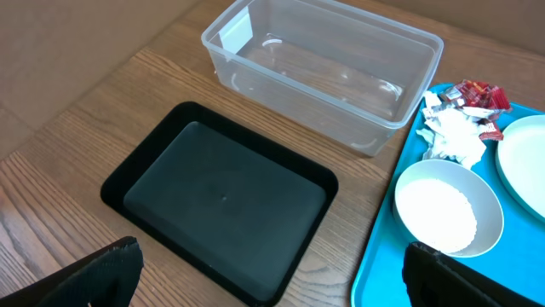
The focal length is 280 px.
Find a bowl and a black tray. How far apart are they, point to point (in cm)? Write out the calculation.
Bowl: pixel (441, 170), depth ≈ 36.0 cm
Black tray: pixel (227, 196), depth ≈ 39.0 cm
Gap in the image plane ≈ 28.7 cm
Depth gap = 39.0 - 36.0 = 3.0 cm
Straight-line distance = sqrt(gap in the image plane^2 + depth gap^2) = sqrt(28.7^2 + 3.0^2) = 28.9 cm
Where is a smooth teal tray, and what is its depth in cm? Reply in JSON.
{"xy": [512, 264], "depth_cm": 33.2}
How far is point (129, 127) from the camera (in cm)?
45.6
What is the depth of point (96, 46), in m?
0.473
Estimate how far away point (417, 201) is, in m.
0.363
